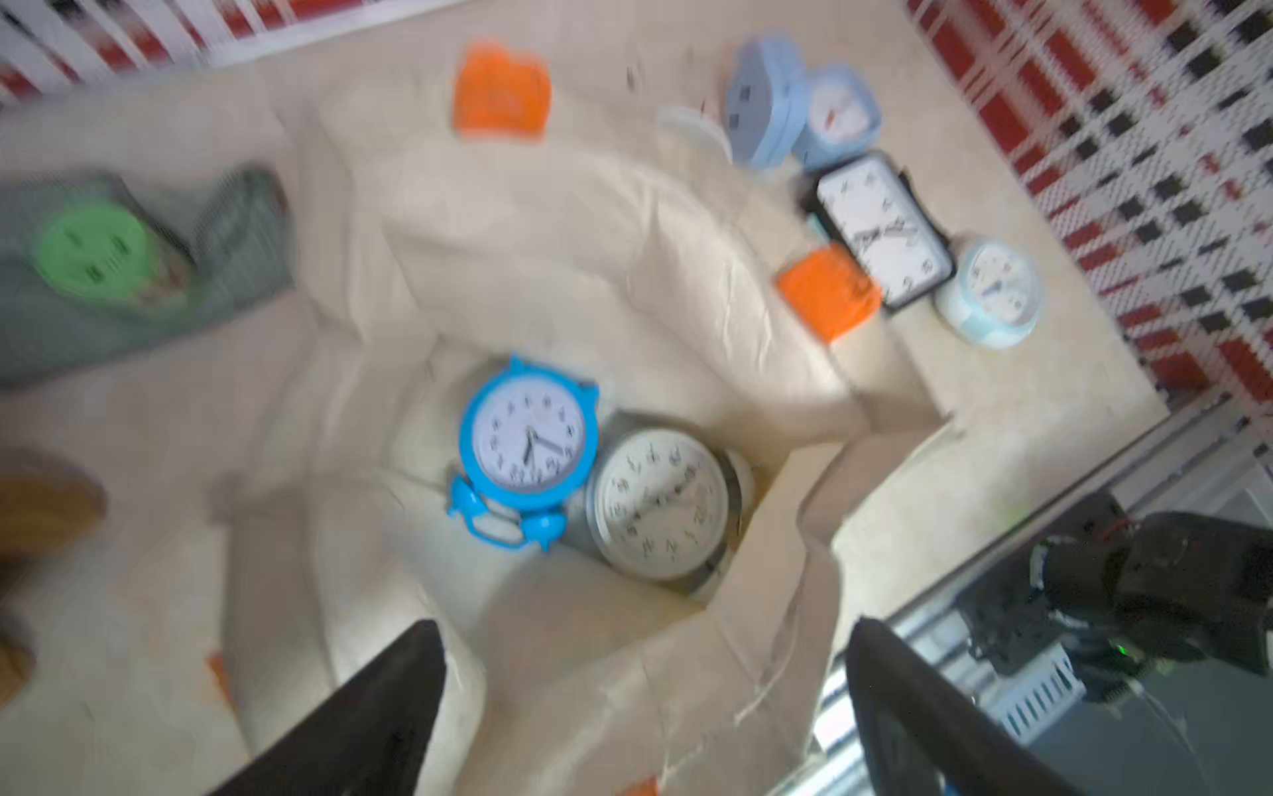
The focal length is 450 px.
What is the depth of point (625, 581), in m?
0.35
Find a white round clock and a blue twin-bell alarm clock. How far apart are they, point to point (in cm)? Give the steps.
White round clock: at (656, 504), depth: about 34.6 cm
Blue twin-bell alarm clock: at (528, 429), depth: about 35.6 cm
Difference in the image plane: about 11.5 cm
Depth difference = 35.6 - 34.6 = 1.0 cm
Distance = sqrt(difference in the image plane^2 + depth difference^2) = sqrt(11.5^2 + 1.0^2) = 11.5 cm
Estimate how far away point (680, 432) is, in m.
0.36
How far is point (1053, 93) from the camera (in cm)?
51.8
